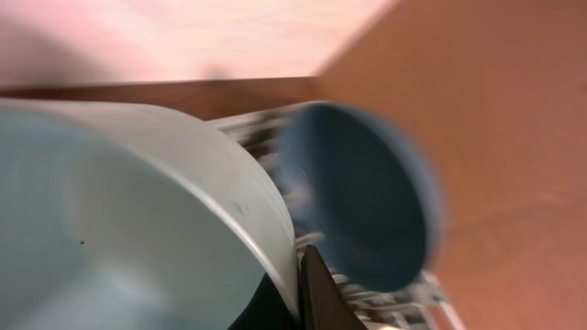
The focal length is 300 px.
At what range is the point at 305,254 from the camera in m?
0.086

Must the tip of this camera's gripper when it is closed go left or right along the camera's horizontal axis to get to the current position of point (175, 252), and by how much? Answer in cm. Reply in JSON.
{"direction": "left", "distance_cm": 5.6}

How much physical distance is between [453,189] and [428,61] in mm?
226

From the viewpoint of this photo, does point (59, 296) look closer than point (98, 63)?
Yes

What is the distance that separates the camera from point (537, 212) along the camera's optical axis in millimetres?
451

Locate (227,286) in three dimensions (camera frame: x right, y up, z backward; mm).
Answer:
(-30, -58, -139)

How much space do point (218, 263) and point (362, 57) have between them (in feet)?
1.764

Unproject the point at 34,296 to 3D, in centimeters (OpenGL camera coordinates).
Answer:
(-10.3, -5.4, -11.9)

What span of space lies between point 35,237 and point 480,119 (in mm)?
546

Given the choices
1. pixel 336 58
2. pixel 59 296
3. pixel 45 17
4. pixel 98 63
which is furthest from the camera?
pixel 336 58

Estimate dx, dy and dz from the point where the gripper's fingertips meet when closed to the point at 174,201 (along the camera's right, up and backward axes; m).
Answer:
(-0.052, 0.018, -0.039)

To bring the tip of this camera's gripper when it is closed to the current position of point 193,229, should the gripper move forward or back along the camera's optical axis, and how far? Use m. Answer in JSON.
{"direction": "forward", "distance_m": 0.043}

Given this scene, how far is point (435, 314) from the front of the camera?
457mm

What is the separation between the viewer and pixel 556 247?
1.473ft

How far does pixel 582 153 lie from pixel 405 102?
0.255 meters

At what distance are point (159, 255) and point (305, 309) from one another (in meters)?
0.108

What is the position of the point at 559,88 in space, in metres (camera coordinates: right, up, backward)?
(0.365, 0.102, -0.400)

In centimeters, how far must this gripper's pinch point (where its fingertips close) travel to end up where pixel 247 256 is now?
4.5

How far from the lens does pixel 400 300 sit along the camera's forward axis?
48.0cm

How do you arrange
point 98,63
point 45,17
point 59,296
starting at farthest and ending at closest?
point 98,63
point 45,17
point 59,296

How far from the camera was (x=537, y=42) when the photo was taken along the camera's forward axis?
404 mm

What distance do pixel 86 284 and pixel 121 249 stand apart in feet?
0.063

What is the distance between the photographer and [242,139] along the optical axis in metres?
0.396

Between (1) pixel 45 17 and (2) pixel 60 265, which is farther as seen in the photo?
(1) pixel 45 17

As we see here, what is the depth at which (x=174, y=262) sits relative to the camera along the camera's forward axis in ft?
0.474

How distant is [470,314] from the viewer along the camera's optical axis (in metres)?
0.562

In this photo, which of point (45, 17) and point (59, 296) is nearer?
point (59, 296)
